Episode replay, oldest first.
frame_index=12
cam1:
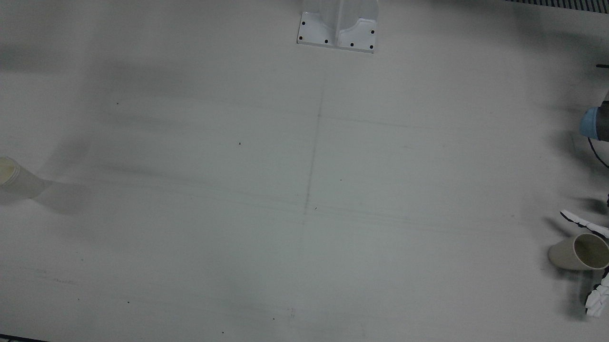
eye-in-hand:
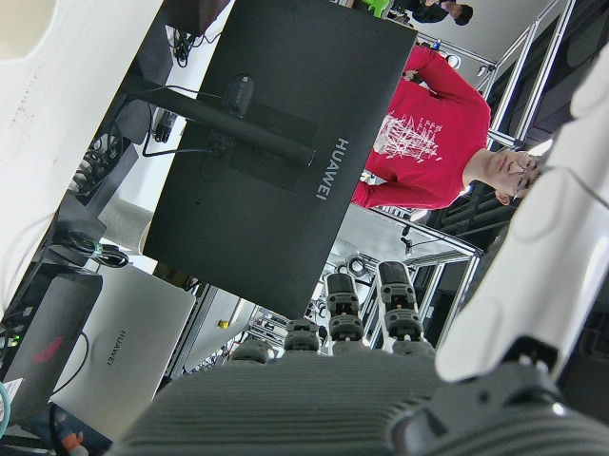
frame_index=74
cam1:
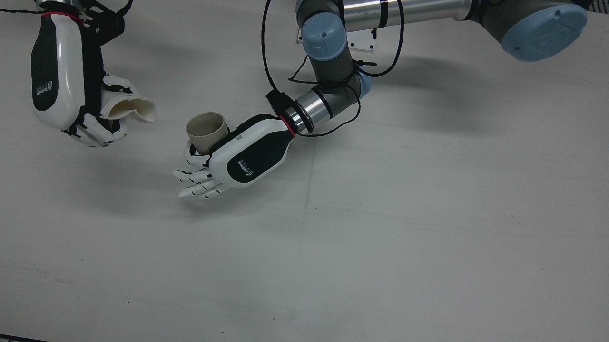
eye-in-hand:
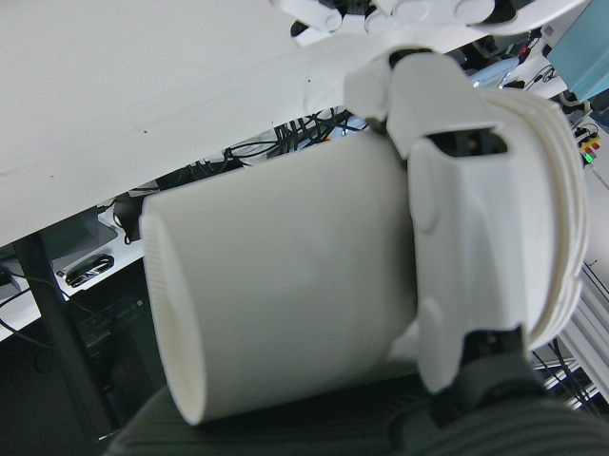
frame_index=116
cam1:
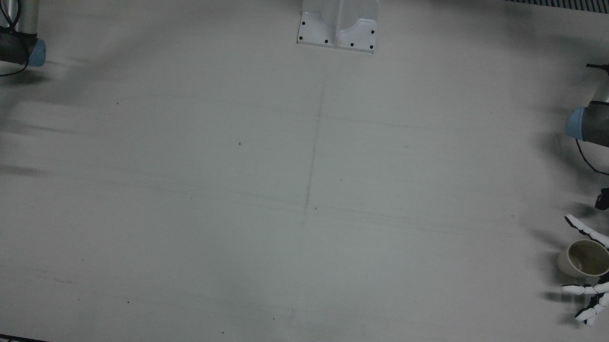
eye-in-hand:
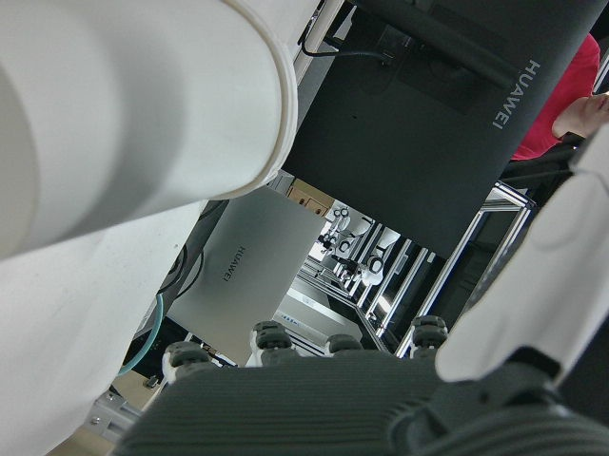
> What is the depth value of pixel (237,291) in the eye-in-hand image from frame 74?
Looks like 101 millimeters.
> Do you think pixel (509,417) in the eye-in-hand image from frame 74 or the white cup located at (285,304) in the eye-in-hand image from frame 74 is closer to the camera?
Pixel (509,417) in the eye-in-hand image from frame 74, by the look of it.
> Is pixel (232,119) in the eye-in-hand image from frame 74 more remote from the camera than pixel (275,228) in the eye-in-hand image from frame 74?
Yes.
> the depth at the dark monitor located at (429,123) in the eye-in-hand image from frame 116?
That's 673 millimeters.
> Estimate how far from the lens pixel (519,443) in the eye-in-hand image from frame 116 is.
Maybe 70 millimeters.
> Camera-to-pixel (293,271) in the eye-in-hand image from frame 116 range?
That's 787 millimeters.
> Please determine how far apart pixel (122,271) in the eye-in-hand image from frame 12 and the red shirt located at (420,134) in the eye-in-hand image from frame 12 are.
It's about 1080 millimeters.
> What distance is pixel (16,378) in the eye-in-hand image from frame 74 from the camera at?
Around 691 millimeters.
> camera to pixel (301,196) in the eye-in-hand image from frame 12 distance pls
It's about 744 millimeters away.
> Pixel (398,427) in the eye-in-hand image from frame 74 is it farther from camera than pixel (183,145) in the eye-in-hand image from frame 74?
No.
